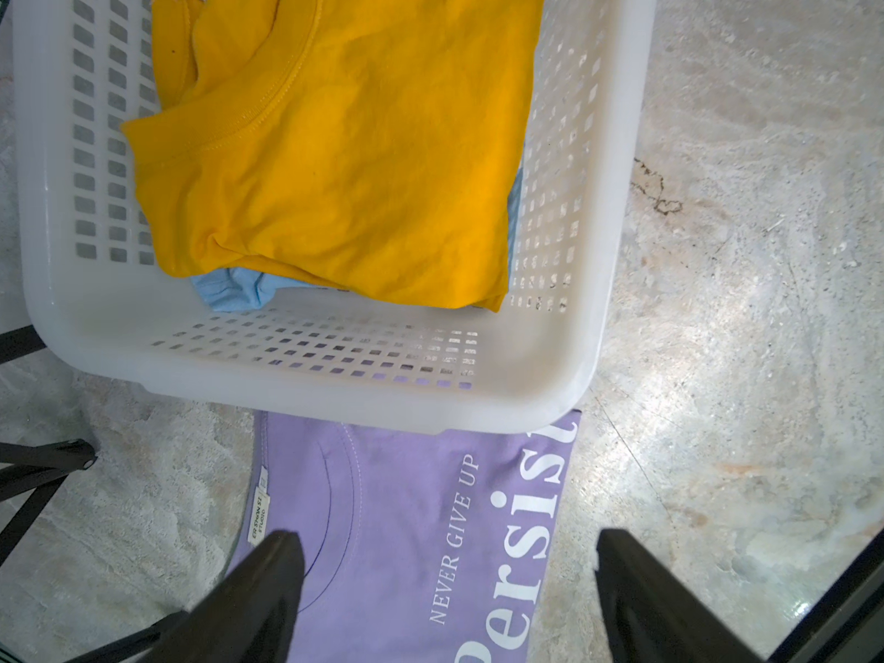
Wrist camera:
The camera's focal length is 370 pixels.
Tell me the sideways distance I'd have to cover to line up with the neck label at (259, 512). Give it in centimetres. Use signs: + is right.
-13.7

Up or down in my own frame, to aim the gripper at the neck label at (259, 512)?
down

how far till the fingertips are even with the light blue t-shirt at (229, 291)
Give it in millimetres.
156

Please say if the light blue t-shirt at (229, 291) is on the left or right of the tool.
left

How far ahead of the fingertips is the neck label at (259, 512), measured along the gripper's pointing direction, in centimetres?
12.3

